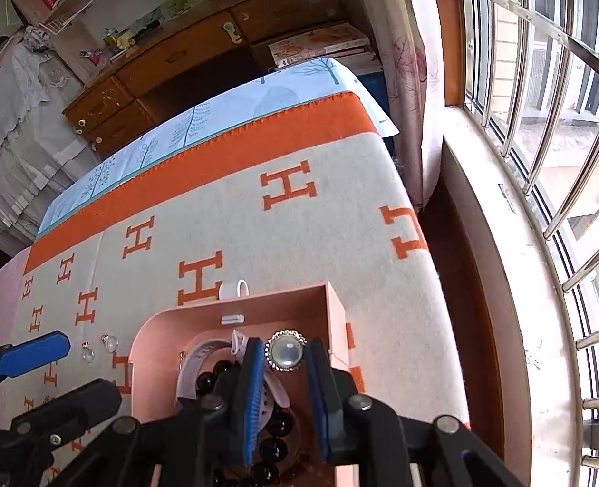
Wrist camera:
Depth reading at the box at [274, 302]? Somewhere near 154 mm.
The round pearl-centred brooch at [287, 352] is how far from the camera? I'd estimate 129 mm.
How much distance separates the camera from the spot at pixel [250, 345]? It's 110 mm away.
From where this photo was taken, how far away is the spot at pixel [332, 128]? I'd estimate 270 mm.
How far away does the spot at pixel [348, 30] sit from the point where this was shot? 634 mm, roughly.
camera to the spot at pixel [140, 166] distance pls I'd estimate 374 mm.
